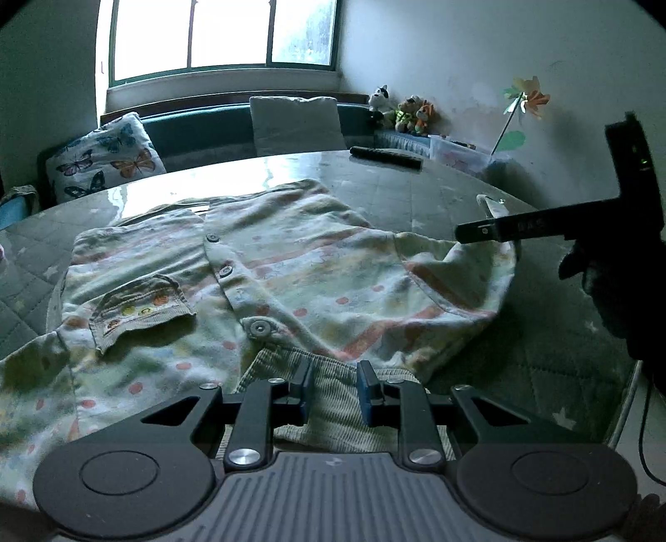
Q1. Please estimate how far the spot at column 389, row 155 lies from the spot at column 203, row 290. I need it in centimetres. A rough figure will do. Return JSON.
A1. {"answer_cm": 55}

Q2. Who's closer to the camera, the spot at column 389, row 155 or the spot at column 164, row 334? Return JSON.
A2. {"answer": "spot at column 164, row 334"}

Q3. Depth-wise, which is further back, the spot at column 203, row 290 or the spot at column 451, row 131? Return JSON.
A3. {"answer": "spot at column 451, row 131"}

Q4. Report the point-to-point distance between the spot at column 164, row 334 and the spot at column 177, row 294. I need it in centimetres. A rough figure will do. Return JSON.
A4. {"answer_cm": 5}

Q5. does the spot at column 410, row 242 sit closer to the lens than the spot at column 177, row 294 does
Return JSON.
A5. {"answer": false}

